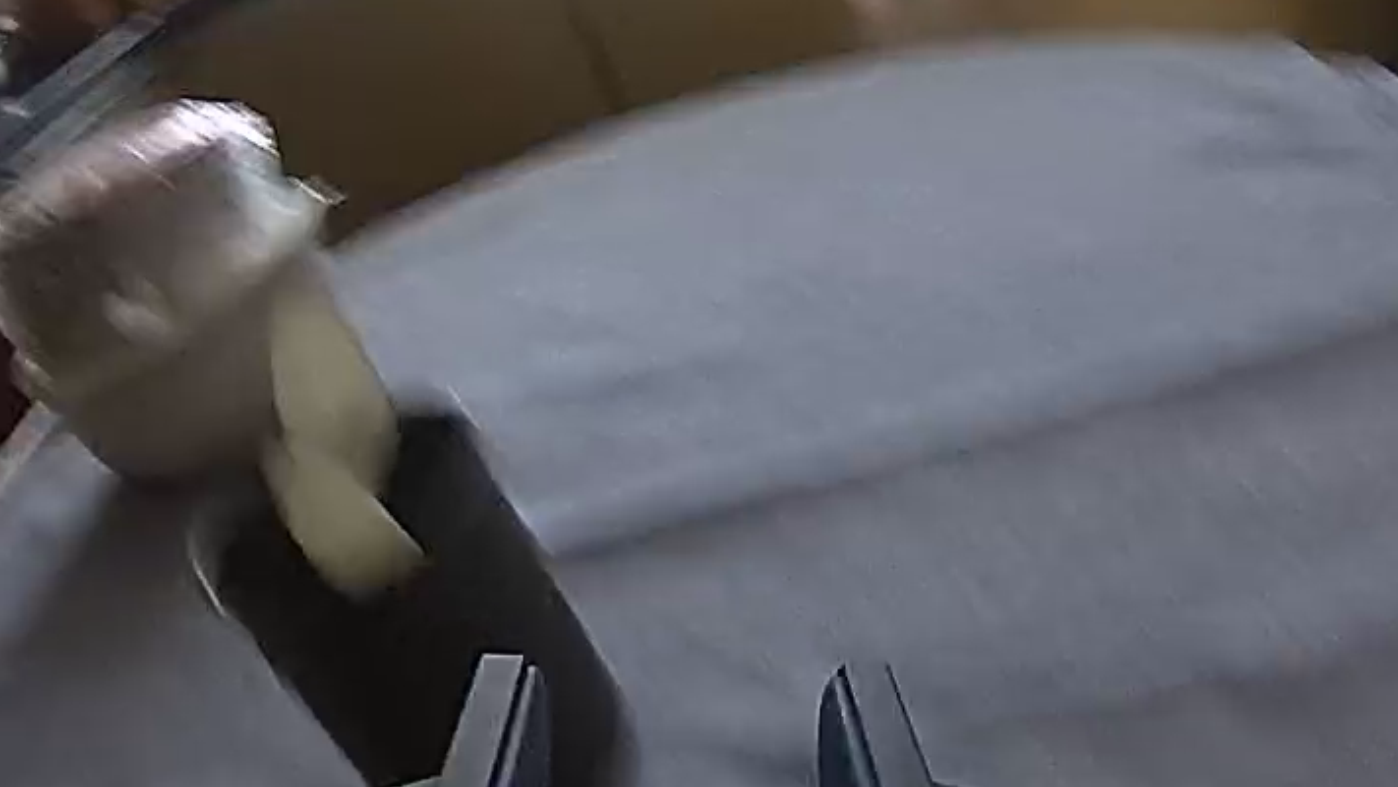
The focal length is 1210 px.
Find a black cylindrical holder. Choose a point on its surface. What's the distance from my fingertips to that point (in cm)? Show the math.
Where the fingertips would meet: at (678, 706), depth ≈ 12.9 cm
Black cylindrical holder: at (380, 667), depth ≈ 25.9 cm
Ahead = object depth - fingertip depth = 25.9 - 12.9 = 13.0 cm
Right of the fingertips ≈ -6.5 cm
Down from the fingertips ≈ 2.9 cm
Distance = √(ahead² + right² + down²) = √(13.0² + (-6.5)² + 2.9²) = 14.8 cm
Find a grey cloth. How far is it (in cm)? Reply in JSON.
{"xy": [1265, 516], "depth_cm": 29.1}
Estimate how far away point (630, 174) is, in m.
0.675
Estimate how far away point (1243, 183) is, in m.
0.427
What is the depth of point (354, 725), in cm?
27.5
